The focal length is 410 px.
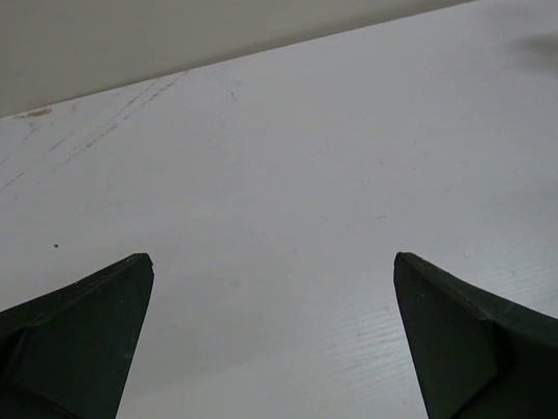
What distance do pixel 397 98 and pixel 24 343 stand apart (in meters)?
0.455

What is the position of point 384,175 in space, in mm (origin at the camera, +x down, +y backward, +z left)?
(-34, -413, -107)

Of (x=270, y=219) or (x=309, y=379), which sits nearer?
(x=309, y=379)

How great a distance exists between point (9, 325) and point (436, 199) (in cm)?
37.5

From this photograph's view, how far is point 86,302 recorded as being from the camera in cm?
10.3

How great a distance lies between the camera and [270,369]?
12.90 inches

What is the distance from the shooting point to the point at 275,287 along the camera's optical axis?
0.363 metres

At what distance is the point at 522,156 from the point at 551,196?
5.0 cm

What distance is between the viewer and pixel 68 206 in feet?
1.410

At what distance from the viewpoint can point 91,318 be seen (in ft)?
0.347

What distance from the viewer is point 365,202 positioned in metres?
0.399

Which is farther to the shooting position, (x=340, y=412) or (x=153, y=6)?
(x=153, y=6)

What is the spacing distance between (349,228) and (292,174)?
8.5 centimetres

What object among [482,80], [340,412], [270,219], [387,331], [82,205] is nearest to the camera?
[340,412]

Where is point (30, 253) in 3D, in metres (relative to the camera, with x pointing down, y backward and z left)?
(0.044, -0.405, 0.246)

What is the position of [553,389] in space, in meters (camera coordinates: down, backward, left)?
(0.027, -0.060, -0.042)

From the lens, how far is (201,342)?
0.344 meters

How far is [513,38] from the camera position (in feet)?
1.637

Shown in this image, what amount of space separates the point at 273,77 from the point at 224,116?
3.19 inches

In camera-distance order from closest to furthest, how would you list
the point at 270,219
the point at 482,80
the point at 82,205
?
1. the point at 270,219
2. the point at 82,205
3. the point at 482,80

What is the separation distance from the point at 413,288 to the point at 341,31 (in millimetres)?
494

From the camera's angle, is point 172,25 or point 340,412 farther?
point 172,25

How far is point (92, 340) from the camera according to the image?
106 millimetres
